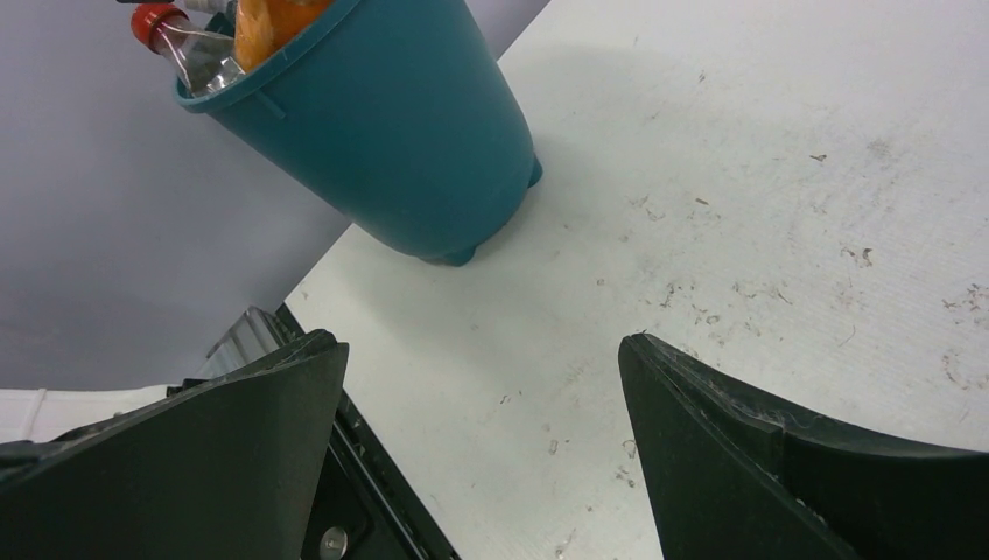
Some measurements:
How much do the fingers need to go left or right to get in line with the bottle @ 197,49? 22.0 centimetres left
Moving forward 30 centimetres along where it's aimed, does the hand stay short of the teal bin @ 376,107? no
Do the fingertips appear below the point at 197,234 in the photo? yes
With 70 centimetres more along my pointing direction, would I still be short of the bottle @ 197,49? no
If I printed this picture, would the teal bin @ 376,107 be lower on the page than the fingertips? no
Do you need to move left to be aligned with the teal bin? yes
